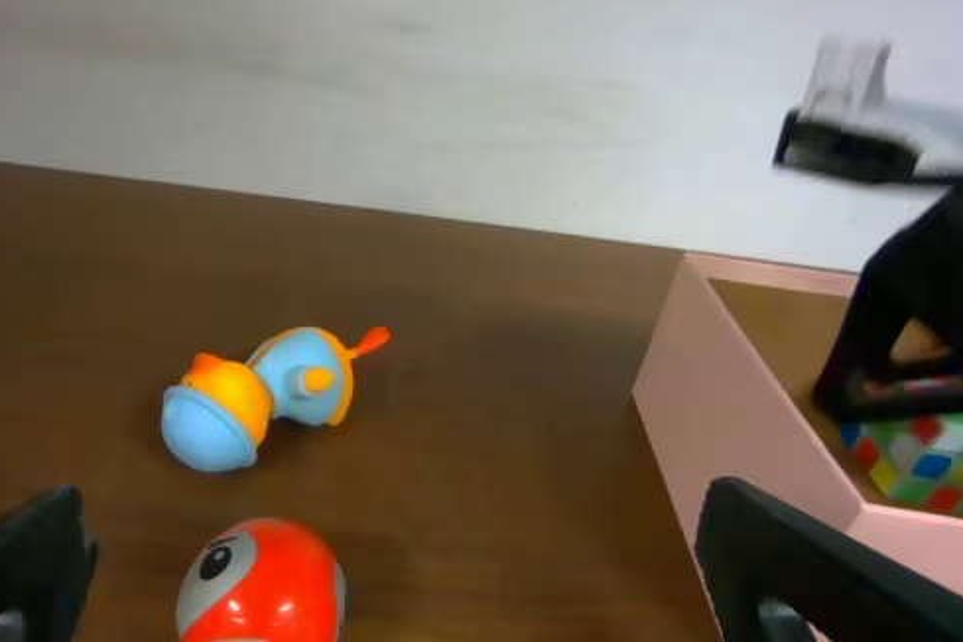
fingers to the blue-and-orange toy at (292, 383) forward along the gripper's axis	8.0 inches
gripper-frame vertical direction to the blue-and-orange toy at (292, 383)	Down
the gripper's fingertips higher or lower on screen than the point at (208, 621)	Higher
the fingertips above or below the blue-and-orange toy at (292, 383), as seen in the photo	Below
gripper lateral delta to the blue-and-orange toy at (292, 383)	Left by 2.2 inches
